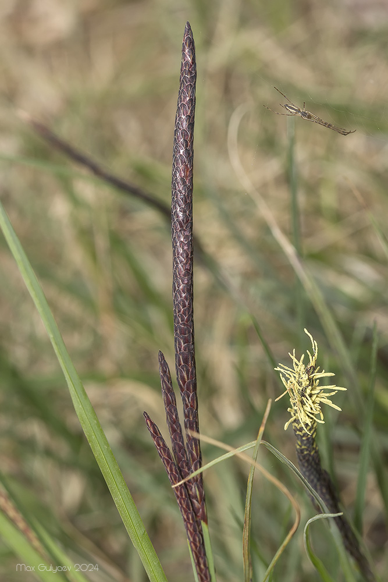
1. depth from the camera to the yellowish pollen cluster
The depth is 7.0 cm.
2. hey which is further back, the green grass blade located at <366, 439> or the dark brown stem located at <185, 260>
It's the green grass blade.
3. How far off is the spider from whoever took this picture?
8.7 cm from the camera.
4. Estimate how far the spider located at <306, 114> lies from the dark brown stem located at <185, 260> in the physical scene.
About 2.7 cm.
